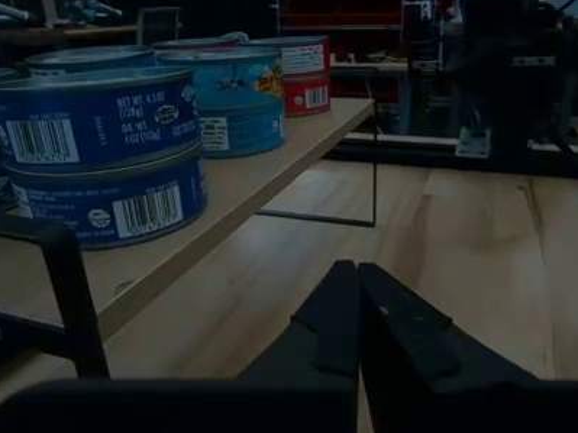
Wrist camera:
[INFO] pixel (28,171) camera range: 190 mm
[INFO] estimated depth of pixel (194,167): 217 mm
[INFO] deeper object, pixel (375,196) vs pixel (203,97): pixel (375,196)
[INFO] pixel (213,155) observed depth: 310 mm
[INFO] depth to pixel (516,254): 450 mm
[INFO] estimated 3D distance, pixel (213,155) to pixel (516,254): 317 mm
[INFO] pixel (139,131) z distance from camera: 188 mm
